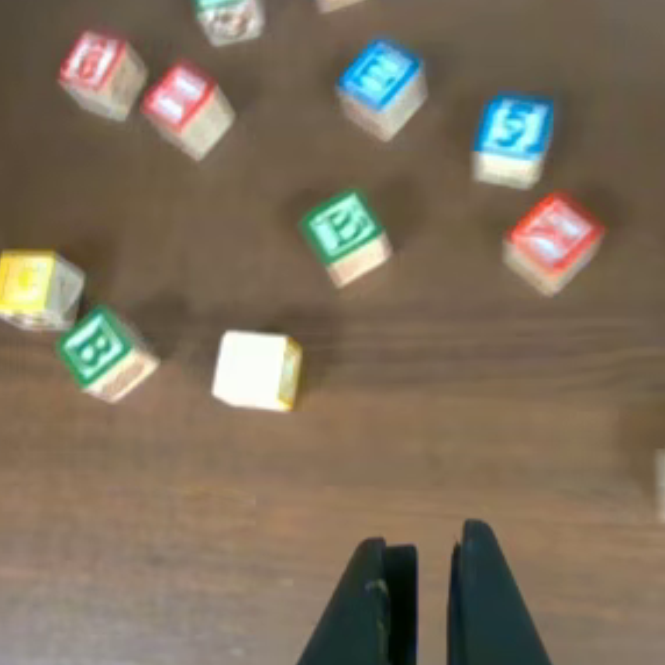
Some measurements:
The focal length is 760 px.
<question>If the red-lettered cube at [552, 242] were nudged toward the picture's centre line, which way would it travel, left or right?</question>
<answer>Left</answer>
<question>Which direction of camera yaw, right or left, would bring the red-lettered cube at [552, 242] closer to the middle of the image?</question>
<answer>Right</answer>
